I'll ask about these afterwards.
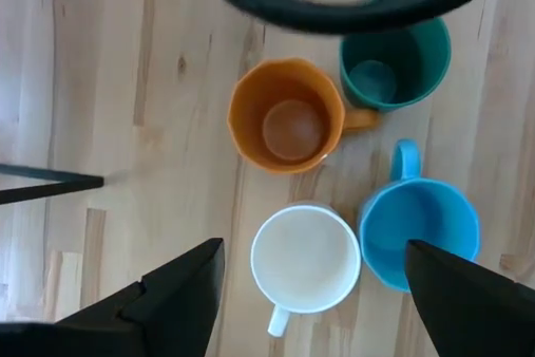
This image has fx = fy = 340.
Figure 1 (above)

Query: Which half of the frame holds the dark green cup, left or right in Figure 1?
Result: Right.
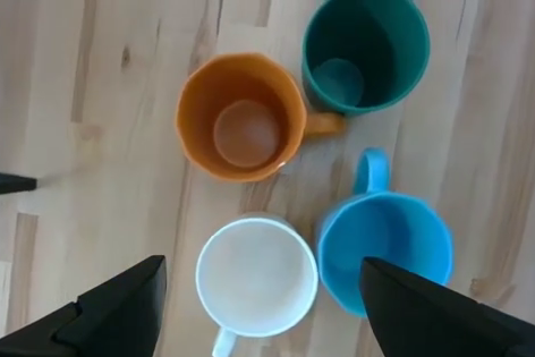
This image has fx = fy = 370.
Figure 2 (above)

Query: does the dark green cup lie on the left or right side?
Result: Right.
